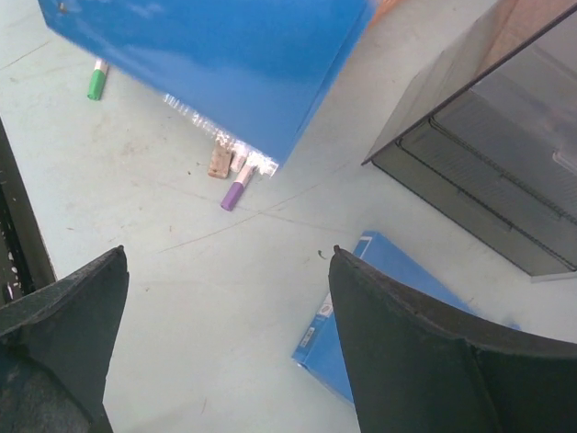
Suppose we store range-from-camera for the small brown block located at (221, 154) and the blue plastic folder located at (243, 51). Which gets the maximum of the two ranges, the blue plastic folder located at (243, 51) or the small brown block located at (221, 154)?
The small brown block
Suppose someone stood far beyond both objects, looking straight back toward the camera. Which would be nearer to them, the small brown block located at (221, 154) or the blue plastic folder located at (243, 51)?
The small brown block
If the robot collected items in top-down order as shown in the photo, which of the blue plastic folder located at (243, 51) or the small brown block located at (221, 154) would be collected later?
The small brown block
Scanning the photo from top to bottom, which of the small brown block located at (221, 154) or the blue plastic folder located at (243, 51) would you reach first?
The blue plastic folder
